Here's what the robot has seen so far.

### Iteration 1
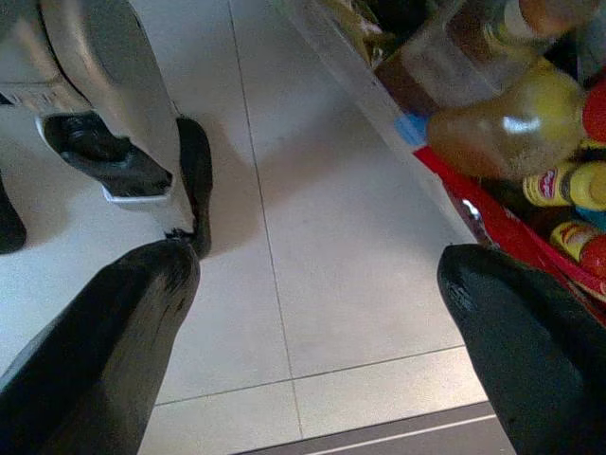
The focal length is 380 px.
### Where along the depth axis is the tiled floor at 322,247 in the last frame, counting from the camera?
The camera depth at the tiled floor at 322,247 in the last frame is 26 in.

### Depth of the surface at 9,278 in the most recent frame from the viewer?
The surface at 9,278 in the most recent frame is at a depth of 24 in.


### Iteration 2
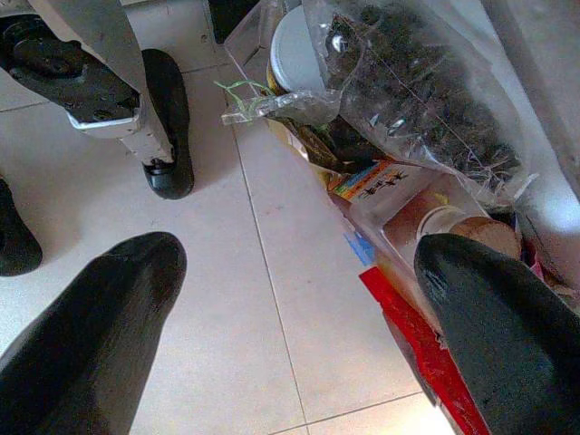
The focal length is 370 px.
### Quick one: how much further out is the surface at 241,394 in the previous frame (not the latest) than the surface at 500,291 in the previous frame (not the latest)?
How much farther the surface at 241,394 in the previous frame (not the latest) is than the surface at 500,291 in the previous frame (not the latest) from the camera: 24 in.

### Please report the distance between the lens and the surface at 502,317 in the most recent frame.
The camera sees the surface at 502,317 in the most recent frame at a depth of 3 in.

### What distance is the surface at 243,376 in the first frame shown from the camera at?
Relative to the camera, the surface at 243,376 in the first frame shown sits at a depth of 27 in.

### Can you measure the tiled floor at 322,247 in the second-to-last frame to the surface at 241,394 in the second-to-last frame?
The Euclidean distance from the tiled floor at 322,247 in the second-to-last frame to the surface at 241,394 in the second-to-last frame measures 12 in.

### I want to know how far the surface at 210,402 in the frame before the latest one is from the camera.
From where the picture was taken, the surface at 210,402 in the frame before the latest one is about 27 in away.

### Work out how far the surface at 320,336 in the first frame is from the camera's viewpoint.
From where the picture was taken, the surface at 320,336 in the first frame is about 27 in away.

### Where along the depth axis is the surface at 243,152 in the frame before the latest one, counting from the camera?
From the look of it, the surface at 243,152 in the frame before the latest one is 24 in from the camera.

